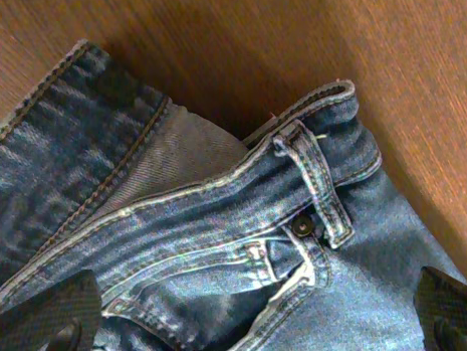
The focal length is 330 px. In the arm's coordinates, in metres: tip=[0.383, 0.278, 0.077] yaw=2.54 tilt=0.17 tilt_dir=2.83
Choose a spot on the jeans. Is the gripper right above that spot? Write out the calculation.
Jeans: pixel (255, 245)
Where the gripper would land: (243, 221)
Error right in the picture ≈ 0.006 m
Error up in the picture ≈ -0.018 m
Picture right, in the arm's axes = (cos(yaw), sin(yaw)) = (cos(2.54), sin(2.54)) = (-0.824, 0.566)
Picture up, in the arm's axes = (-sin(yaw), cos(yaw)) = (-0.566, -0.824)
Move = error right · picture right + error up · picture up = 0.006 · (-0.824, 0.566) + (-0.018) · (-0.566, -0.824) = (0.005, 0.018) m
Goal = tip + move = (0.383, 0.278) + (0.005, 0.018) = (0.388, 0.296) m
Length of the move = √(0.005² + 0.018²) = 0.019 m
Lined up (within 0.02 m)? 0.019 < 0.02, so yes
